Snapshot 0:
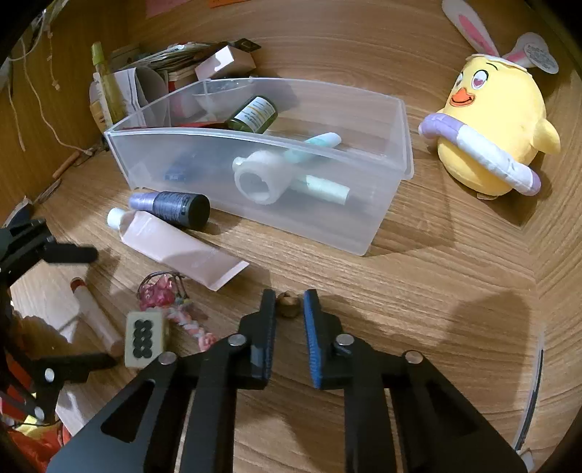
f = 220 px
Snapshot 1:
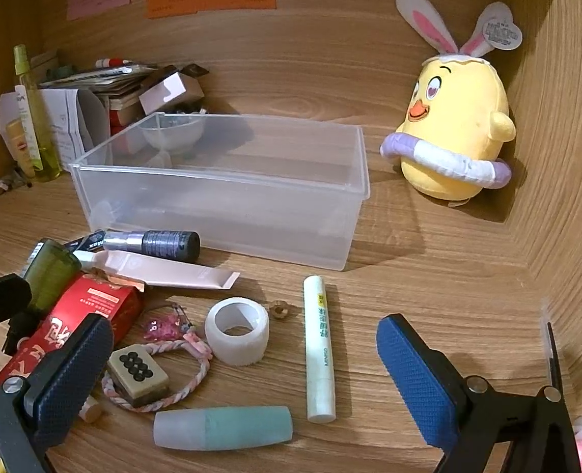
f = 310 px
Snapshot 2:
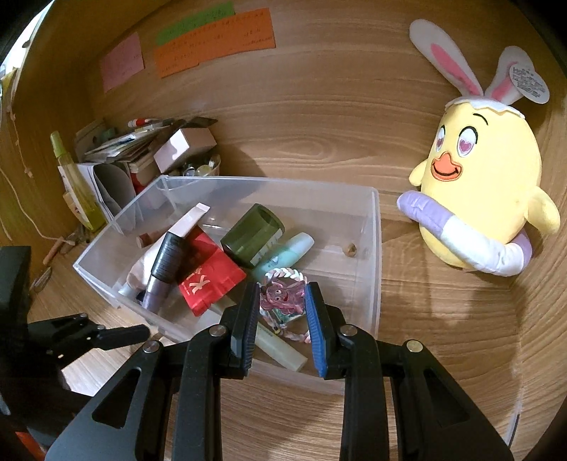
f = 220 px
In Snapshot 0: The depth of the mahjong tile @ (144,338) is 96 mm.
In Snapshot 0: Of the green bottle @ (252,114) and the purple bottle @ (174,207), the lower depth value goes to the purple bottle.
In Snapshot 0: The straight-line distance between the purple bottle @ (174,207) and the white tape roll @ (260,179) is 70 mm.
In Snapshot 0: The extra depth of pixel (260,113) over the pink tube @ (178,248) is 70 mm.
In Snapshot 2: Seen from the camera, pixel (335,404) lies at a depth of 119 mm.
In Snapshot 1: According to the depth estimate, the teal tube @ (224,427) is 135 mm from the camera.
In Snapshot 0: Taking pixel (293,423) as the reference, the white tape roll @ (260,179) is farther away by 45 mm.
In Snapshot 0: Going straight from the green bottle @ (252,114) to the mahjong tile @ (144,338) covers 212 mm.
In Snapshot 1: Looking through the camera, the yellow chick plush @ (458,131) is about 276 mm away.
